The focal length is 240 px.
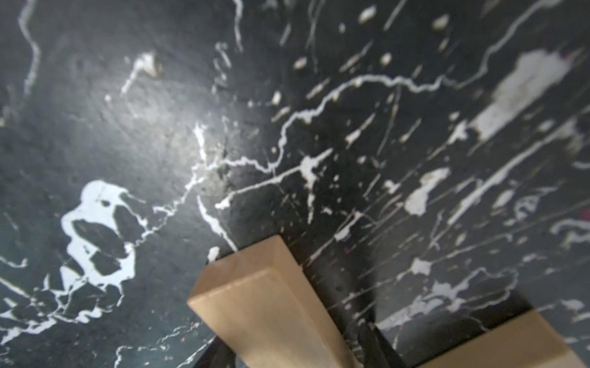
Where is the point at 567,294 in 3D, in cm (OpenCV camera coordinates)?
(9.3, 3.5, 7.9)

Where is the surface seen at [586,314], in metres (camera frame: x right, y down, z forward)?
(0.104, 0.044, 0.082)

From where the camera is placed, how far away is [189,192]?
0.070m

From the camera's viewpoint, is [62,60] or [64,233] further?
[64,233]

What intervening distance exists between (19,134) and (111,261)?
0.041 metres

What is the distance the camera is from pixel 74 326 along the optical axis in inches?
3.90

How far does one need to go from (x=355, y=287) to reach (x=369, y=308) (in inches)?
0.46

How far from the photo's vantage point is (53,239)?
80mm

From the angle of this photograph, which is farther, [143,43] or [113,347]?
[113,347]

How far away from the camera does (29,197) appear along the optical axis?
7.4cm

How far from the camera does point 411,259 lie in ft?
0.250

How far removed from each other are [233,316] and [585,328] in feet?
0.420

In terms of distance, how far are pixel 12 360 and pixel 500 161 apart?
20.8 centimetres

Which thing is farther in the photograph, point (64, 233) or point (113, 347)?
point (113, 347)

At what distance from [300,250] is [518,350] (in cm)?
8.1

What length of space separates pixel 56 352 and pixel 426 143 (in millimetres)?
168

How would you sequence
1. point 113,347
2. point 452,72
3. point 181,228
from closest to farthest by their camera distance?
1. point 452,72
2. point 181,228
3. point 113,347

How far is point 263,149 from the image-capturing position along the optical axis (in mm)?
64

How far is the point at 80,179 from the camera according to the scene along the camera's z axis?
71 mm

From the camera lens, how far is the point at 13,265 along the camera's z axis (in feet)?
0.283

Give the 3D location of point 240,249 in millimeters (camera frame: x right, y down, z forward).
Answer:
(-18, 20, 78)

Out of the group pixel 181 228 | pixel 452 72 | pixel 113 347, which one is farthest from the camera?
pixel 113 347

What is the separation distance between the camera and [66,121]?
0.210 ft
